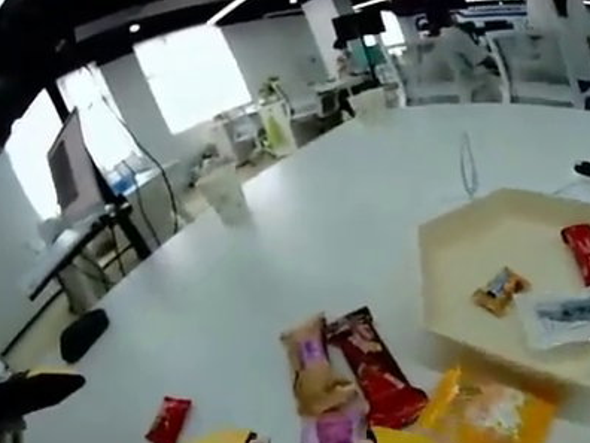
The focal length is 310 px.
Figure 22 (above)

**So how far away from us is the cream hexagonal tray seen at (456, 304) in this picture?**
about 0.20m

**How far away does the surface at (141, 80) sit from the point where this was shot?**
about 4.19m

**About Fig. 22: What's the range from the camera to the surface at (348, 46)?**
about 3.65m

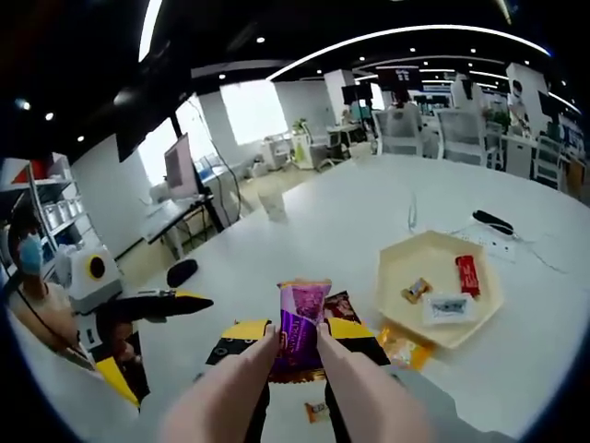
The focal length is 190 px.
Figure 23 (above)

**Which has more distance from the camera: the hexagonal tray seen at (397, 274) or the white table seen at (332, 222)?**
the white table

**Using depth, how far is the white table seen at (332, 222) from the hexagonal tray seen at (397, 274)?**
about 0.23m

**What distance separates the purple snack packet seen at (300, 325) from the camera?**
about 0.11m

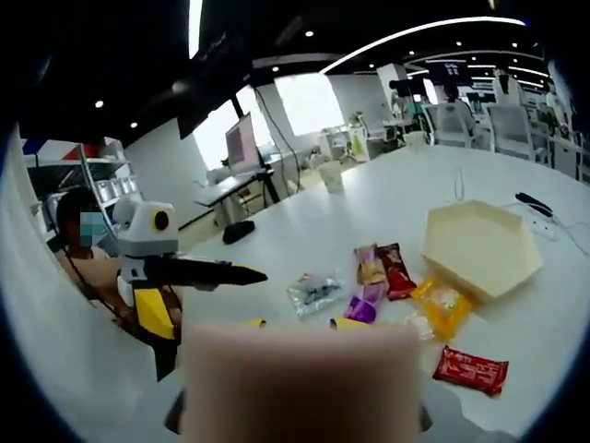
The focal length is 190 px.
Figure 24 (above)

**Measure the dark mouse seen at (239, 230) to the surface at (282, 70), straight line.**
about 4.99m

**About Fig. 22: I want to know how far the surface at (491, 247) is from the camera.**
about 0.24m

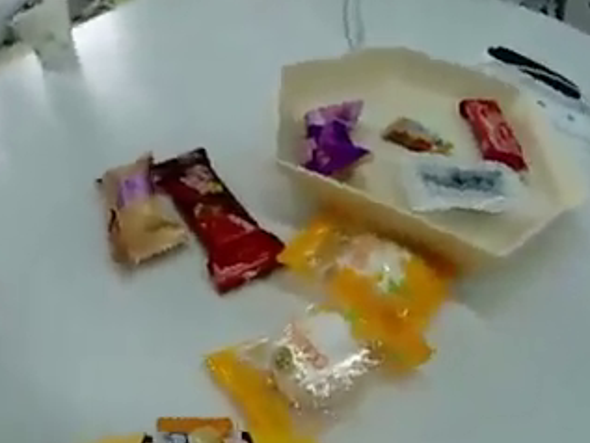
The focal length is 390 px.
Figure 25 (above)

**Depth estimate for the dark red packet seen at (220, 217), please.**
about 0.19m

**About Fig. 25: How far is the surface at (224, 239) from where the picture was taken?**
about 0.18m

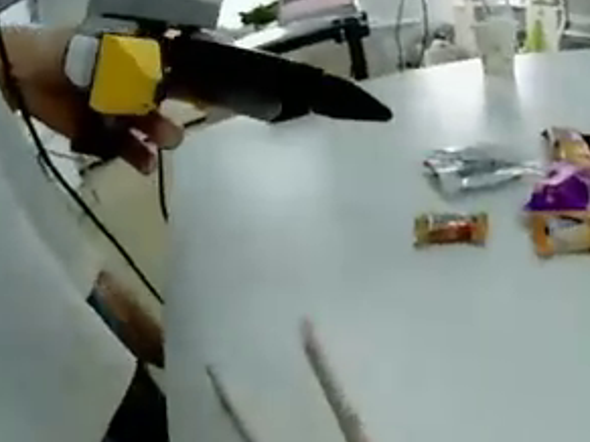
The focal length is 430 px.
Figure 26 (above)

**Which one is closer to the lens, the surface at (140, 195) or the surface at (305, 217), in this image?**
the surface at (305, 217)

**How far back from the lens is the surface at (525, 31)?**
about 3.42m

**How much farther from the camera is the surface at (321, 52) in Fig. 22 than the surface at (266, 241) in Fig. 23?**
5.38m

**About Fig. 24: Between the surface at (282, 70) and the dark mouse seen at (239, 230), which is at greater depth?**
the surface at (282, 70)

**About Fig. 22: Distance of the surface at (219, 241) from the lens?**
about 0.47m

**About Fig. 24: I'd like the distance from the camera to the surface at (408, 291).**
about 0.20m

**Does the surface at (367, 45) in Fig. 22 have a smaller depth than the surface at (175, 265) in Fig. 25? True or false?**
false

